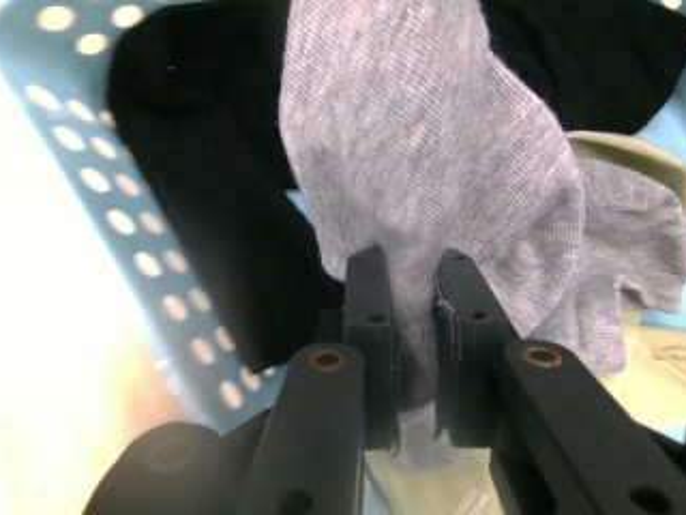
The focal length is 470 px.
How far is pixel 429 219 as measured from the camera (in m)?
0.09

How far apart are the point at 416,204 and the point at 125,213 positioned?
0.10m

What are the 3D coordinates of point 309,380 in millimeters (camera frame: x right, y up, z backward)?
(-5, -17, -66)

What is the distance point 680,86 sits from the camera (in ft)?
0.59

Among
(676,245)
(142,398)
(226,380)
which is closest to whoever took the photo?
(226,380)

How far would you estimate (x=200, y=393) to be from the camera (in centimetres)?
12.5

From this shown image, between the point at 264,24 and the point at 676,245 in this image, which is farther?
the point at 264,24

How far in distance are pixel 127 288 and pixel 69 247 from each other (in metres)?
0.12

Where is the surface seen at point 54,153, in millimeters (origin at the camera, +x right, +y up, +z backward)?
(-79, 29, -132)

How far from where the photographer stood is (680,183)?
0.515 feet

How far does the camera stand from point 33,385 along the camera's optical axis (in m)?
0.22

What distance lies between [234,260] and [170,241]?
24 mm

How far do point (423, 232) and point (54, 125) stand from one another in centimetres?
11.5

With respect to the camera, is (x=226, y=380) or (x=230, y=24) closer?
(x=226, y=380)

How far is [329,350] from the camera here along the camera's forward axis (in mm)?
73

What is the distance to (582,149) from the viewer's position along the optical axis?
0.535 feet

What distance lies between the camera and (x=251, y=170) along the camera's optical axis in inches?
7.49

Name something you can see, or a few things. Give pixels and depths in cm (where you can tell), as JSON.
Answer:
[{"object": "black cloth", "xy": [209, 183], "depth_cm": 18.0}, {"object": "grey sock", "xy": [425, 162]}]
